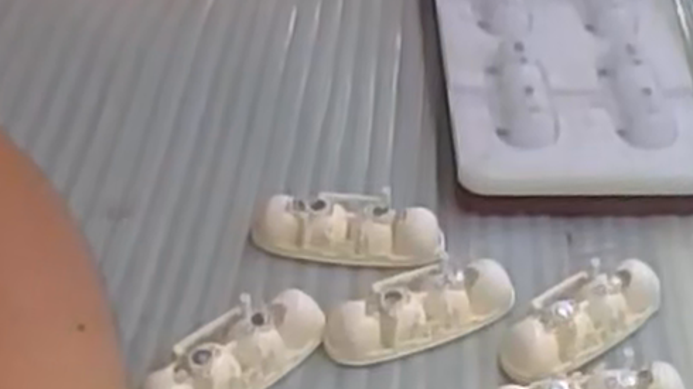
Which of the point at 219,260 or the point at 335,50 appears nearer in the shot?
the point at 219,260

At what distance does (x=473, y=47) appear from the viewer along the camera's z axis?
0.45 metres

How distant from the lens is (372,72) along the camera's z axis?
1.515ft

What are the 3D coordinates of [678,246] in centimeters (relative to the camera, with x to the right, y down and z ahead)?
(12.0, 1.9, 39.0)

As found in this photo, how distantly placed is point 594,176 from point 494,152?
0.04 m

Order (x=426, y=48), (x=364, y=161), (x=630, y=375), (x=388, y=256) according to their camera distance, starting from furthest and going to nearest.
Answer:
(x=426, y=48) > (x=364, y=161) > (x=388, y=256) > (x=630, y=375)

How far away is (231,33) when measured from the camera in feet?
1.59

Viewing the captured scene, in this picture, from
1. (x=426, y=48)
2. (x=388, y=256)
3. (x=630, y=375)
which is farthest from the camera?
(x=426, y=48)

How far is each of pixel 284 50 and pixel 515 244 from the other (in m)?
0.14

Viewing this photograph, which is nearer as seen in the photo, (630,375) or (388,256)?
(630,375)

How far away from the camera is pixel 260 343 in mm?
341

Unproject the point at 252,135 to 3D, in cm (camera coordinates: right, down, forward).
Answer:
(-3.5, -2.3, 43.2)

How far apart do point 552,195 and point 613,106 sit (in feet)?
0.17

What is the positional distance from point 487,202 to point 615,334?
0.07 metres

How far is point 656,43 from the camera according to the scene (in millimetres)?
452

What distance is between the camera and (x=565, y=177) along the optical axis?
1.298 feet

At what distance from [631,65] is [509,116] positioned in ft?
0.20

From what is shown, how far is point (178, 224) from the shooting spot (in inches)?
15.82

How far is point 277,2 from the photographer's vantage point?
504 millimetres

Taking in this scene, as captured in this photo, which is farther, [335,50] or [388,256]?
[335,50]

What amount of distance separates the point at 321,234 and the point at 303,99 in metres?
0.08

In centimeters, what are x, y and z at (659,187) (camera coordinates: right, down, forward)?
(11.4, -0.2, 39.5)

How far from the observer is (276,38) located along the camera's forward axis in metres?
0.48
